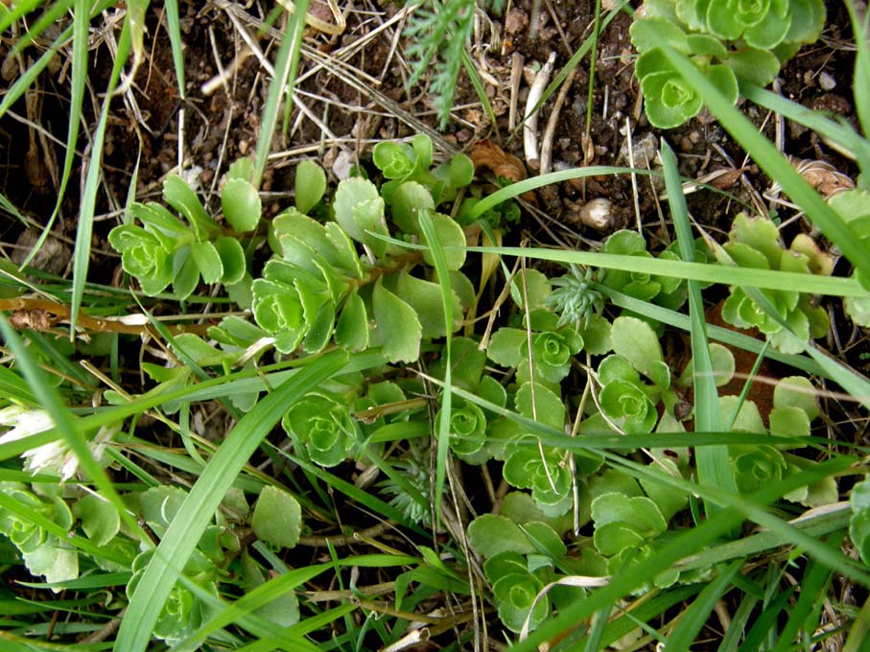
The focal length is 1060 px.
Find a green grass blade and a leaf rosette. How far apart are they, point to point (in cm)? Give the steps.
Green grass blade: at (701, 347), depth ≈ 24.7 cm
Leaf rosette: at (782, 302), depth ≈ 25.2 cm
Difference in the image plane ≈ 2.3 cm
Depth difference = 25.2 - 24.7 = 0.5 cm
Straight-line distance = √(difference in the image plane² + depth difference²) = √(2.3² + 0.5²) = 2.4 cm
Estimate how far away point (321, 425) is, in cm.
27.0
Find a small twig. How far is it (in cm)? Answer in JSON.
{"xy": [535, 112], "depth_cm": 29.5}
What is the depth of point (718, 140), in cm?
28.2
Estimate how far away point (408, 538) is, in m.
0.292
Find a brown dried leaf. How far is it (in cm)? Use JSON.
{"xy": [822, 176], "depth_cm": 27.0}
